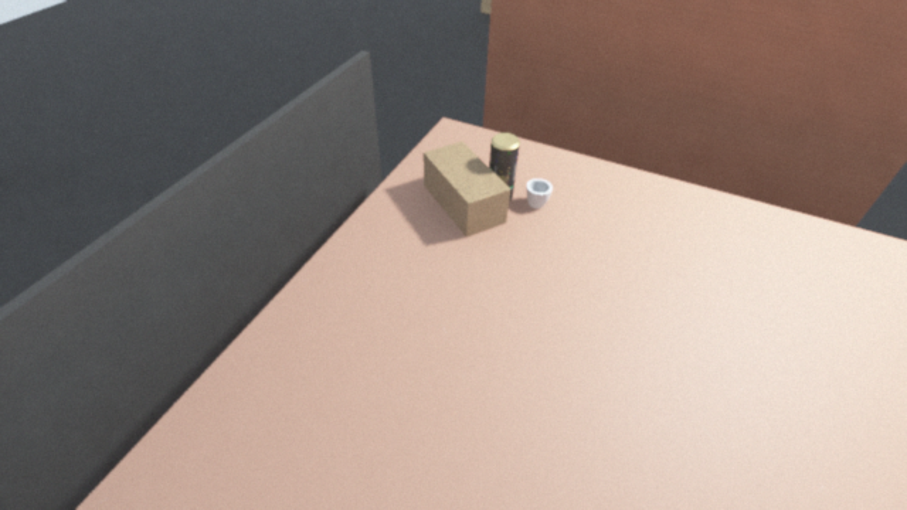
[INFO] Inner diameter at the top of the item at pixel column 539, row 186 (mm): 39 mm
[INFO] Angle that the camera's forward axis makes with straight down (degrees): 45°
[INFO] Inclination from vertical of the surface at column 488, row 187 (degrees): 89°
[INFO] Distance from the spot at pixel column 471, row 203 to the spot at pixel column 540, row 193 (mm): 161 mm
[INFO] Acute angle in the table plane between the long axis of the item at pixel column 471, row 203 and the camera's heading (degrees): 30°
